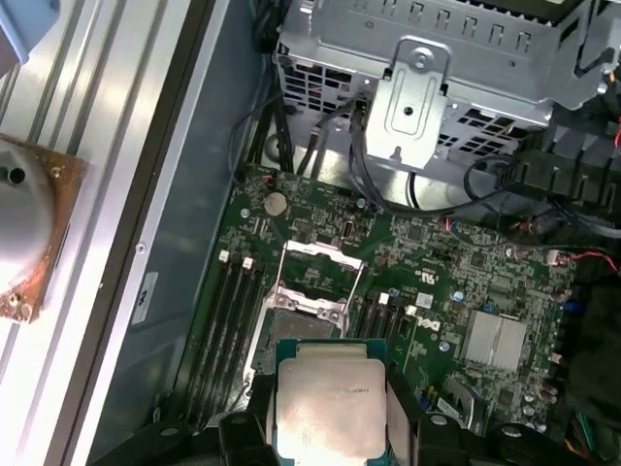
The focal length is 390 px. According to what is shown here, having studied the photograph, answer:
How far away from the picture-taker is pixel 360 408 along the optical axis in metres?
0.15

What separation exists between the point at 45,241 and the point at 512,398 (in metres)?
0.43

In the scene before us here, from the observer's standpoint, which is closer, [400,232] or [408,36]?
[408,36]

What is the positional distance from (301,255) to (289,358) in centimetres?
18.2

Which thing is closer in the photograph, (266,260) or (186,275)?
(186,275)

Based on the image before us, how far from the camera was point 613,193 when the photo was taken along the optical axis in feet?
0.85

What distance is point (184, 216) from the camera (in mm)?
245

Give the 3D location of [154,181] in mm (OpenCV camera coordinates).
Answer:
(-74, -27, 185)

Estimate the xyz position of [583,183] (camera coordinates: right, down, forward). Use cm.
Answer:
(18.8, -3.7, 26.0)

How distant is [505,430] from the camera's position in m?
0.10

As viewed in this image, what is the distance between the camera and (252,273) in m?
0.33

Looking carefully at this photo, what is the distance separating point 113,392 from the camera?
213 millimetres

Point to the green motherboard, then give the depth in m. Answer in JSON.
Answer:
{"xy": [437, 282], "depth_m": 0.330}

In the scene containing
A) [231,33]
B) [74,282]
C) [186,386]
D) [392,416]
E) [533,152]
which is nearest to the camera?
[392,416]

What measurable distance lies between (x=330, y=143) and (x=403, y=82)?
10.6 cm

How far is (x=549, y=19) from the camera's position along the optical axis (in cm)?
25.8

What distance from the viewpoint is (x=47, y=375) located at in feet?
1.14

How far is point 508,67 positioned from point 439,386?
0.25 metres
